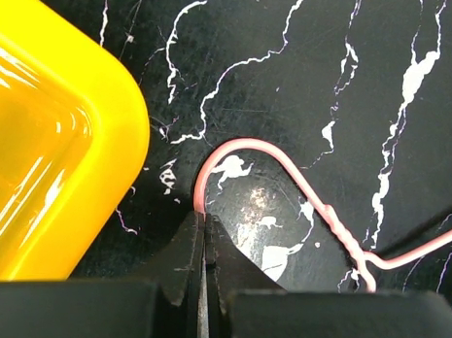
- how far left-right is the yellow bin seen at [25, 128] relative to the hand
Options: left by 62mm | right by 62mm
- left by 62mm
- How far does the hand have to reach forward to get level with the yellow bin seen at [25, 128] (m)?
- 0.014m
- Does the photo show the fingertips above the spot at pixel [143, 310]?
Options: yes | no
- yes
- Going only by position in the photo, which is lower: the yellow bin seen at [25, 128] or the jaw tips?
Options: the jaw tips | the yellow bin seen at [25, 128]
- the jaw tips
